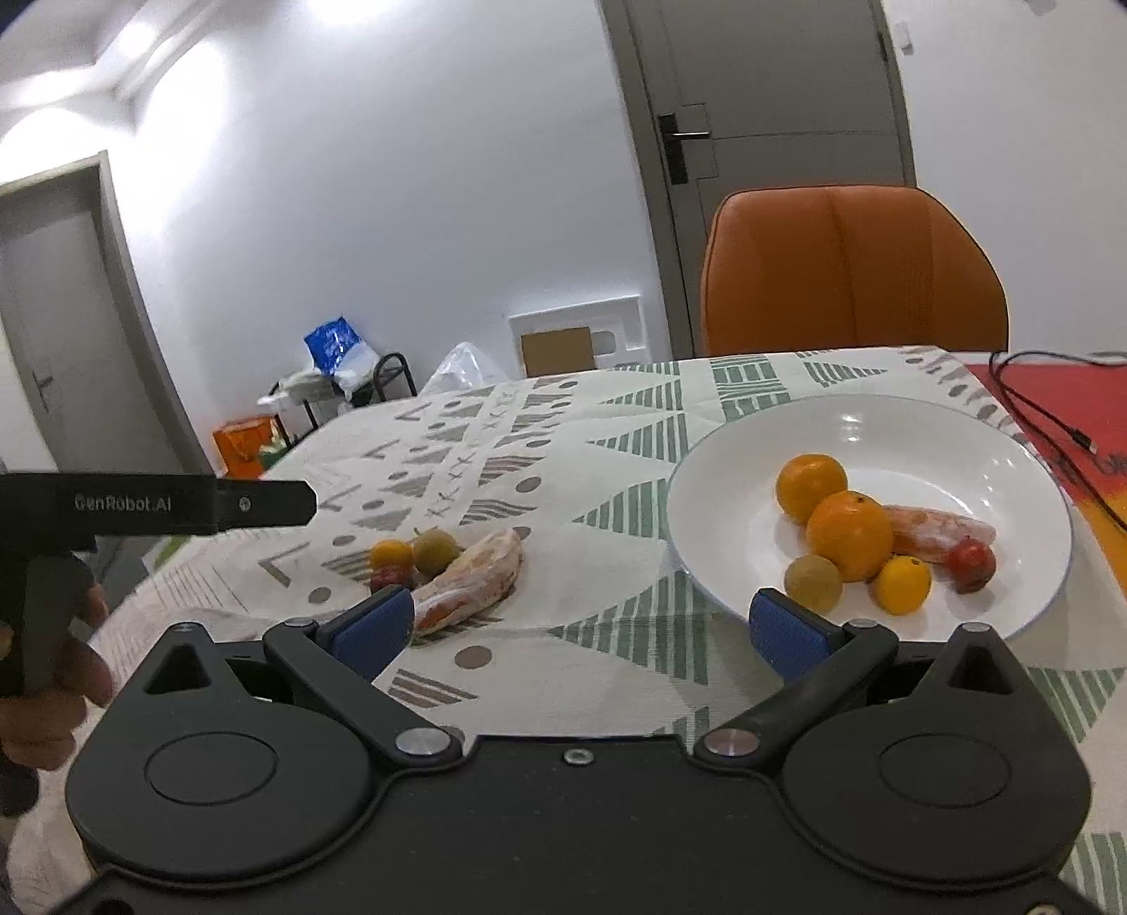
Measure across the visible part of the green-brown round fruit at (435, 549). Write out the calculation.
Physical size ≈ 2.9 cm
Endpoints: (414, 566), (453, 536)
Size in the image = sqrt((453 - 414)^2 + (566 - 536)^2) = 49 px
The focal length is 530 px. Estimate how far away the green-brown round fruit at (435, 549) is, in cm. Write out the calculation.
Distance from the camera = focal length * physical size / size in the image = 530 * 2.9 / 49 = 31.4 cm
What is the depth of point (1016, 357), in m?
0.386
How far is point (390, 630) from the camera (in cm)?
11.2
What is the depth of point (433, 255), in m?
1.708
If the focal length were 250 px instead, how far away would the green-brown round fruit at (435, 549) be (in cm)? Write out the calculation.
Distance from the camera = focal length * physical size / size in the image = 250 * 2.9 / 49 = 14.8 cm
